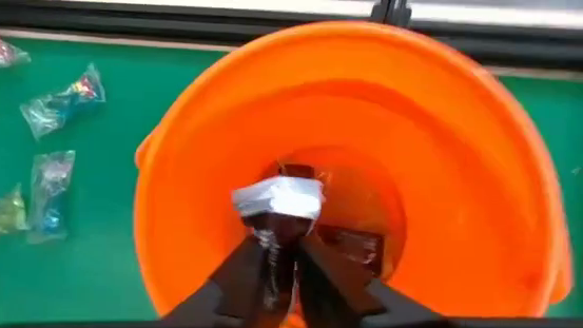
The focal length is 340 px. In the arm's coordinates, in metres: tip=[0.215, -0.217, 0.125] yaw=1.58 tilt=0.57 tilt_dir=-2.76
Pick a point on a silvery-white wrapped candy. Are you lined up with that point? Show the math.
Silvery-white wrapped candy: pixel (276, 197)
Spot straight below the gripper: (285, 247)
Error right in the image: about 0.000 m
Error up in the image: about 0.015 m
Image right, in the arm's axes = (cos(yaw), sin(yaw)) = (cos(1.58), sin(1.58)) = (-0.009, 1.000)
Image up, in the arm's axes = (-sin(yaw), cos(yaw)) = (-1.000, -0.009)
Move = error right * image right + error up * image up = 0.000 * (-0.009, 1.000) + 0.015 * (-1.000, -0.009) = (-0.015, 0.000) m
Goal = tip + move = (0.215, -0.217) + (-0.015, 0.000) = (0.200, -0.217) m
Distance to move = sqrt((-0.015)^2 + 0.000^2) = 0.015 m
Lined up (within 0.02 m)? 0.015 < 0.02, so yes
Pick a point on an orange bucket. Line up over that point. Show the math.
Orange bucket: pixel (457, 158)
Spot straight below the gripper: (285, 247)
Error right in the image: about 0.067 m
Error up in the image: about 0.037 m
Image right, in the arm's axes = (cos(yaw), sin(yaw)) = (cos(1.58), sin(1.58)) = (-0.009, 1.000)
Image up, in the arm's axes = (-sin(yaw), cos(yaw)) = (-1.000, -0.009)
Move = error right * image right + error up * image up = 0.067 * (-0.009, 1.000) + 0.037 * (-1.000, -0.009) = (-0.038, 0.067) m
Goal = tip + move = (0.215, -0.217) + (-0.038, 0.067) = (0.177, -0.150) m
Distance to move = sqrt((-0.038)^2 + 0.067^2) = 0.077 m
Already lined up (within 0.02 m)? 0.077 >= 0.02, so no
